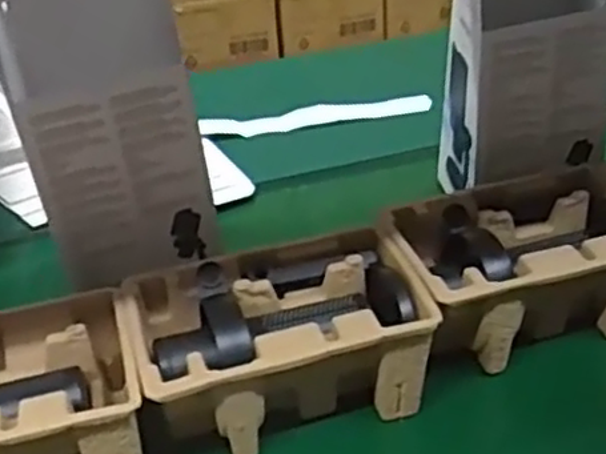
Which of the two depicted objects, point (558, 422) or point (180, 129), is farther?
point (180, 129)

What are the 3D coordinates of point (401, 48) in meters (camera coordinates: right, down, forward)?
(0.163, -0.293, 1.388)

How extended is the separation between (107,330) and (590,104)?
0.520 meters

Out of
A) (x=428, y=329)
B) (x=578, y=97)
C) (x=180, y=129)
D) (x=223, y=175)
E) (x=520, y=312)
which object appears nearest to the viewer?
(x=428, y=329)

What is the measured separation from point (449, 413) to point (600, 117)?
363 mm

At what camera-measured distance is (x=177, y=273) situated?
2.235 feet

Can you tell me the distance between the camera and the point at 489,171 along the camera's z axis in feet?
2.781

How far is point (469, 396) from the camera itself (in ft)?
2.307

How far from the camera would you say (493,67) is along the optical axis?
2.601 feet

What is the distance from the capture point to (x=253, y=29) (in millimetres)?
1934

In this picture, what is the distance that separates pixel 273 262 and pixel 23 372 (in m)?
0.214

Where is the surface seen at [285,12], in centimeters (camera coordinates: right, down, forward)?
(-3.8, -48.9, 194.6)

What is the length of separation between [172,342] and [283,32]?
1.420 m

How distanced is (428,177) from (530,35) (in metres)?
0.237

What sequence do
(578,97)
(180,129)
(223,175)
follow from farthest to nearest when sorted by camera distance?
(223,175), (578,97), (180,129)

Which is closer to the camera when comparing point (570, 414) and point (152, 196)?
point (570, 414)

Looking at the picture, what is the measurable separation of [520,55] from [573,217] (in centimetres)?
16.4

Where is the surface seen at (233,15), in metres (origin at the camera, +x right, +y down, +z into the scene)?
(-0.153, -0.471, 1.901)

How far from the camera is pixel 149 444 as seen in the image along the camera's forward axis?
65.9cm

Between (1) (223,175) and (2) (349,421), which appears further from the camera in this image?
(1) (223,175)

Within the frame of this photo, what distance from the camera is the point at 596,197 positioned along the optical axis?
767mm

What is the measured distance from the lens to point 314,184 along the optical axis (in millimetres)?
988

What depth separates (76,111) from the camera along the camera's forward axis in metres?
0.718
